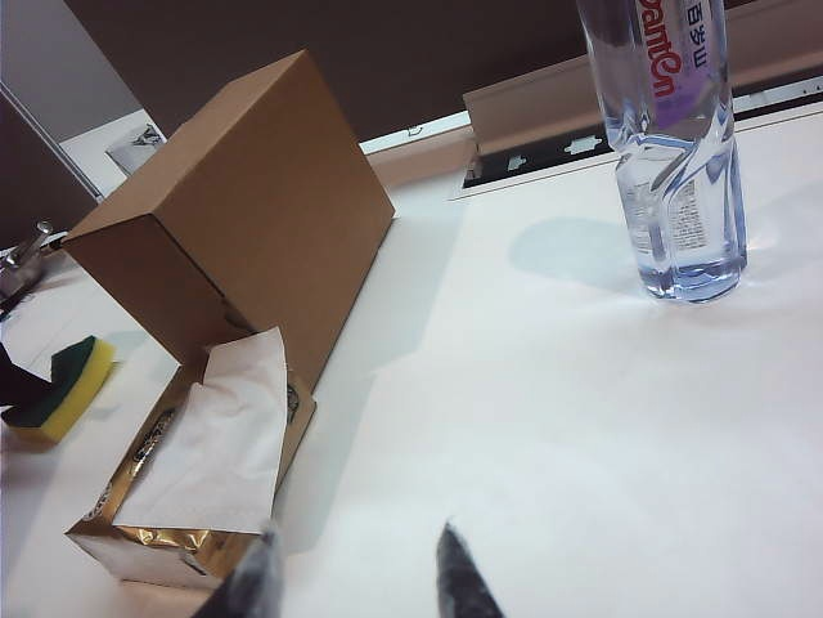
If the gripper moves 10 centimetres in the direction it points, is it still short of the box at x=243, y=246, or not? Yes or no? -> yes
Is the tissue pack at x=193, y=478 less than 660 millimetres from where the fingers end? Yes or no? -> yes
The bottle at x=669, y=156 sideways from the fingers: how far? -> It's 13.1 centimetres to the right.
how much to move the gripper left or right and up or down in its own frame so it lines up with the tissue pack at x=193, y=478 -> Shift 12.4 centimetres to the left and 17.8 centimetres down.
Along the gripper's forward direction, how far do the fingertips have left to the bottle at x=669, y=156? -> Something like 23.4 centimetres.
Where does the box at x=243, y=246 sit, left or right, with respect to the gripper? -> Left, that's it.
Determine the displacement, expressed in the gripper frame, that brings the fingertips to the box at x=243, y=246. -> In the gripper's frame, the offset from the fingertips to the box at x=243, y=246 is 11.4 centimetres to the left, 8.8 centimetres down and 29.0 centimetres forward.
